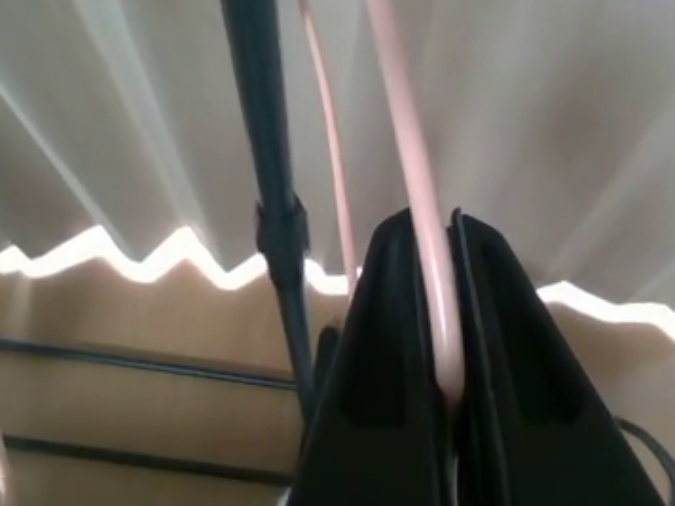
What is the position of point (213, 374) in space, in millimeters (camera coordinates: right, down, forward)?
(-199, 200, 1038)

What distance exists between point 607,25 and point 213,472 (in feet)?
2.75

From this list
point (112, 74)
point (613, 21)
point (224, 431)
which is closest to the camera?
point (613, 21)

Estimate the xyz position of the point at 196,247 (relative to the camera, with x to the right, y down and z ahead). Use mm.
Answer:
(-243, -9, 1119)

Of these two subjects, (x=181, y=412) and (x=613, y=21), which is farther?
(x=181, y=412)

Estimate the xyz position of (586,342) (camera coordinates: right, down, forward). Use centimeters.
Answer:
(45.8, 16.4, 109.6)

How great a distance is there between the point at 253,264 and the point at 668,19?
0.77 m

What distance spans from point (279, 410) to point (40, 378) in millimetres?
392

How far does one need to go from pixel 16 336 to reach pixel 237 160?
533mm

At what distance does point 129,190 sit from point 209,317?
0.890 ft

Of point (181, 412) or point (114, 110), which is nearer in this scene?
point (114, 110)

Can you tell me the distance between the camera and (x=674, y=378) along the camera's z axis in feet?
3.50

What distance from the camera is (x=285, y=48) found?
637mm

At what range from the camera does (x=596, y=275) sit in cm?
106.4

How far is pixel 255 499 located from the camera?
986mm

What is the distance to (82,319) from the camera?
3.565ft

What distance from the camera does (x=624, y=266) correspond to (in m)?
1.01

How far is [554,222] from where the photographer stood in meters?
0.91

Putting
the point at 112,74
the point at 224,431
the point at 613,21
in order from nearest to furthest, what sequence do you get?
1. the point at 613,21
2. the point at 112,74
3. the point at 224,431

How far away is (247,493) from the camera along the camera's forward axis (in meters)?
0.99

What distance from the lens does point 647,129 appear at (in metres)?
0.70

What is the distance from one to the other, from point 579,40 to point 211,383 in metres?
0.77

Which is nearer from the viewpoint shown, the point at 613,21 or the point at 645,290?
the point at 613,21
